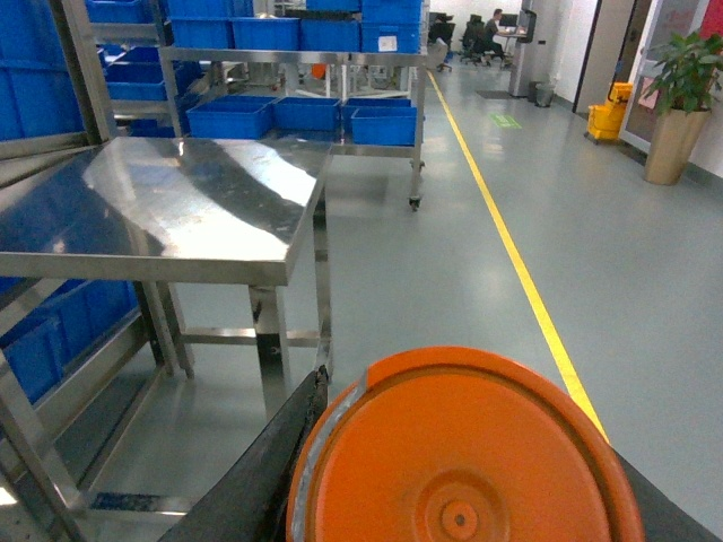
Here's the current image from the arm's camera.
<question>Which is the more faraway one, point (499,366) or point (69,414)?</question>
<answer>point (69,414)</answer>
<question>What distance is point (246,238) from the camera at?</question>
<answer>65.6 centimetres</answer>
<question>nearer the camera? point (238,263) or point (481,449)</question>
<answer>point (481,449)</answer>
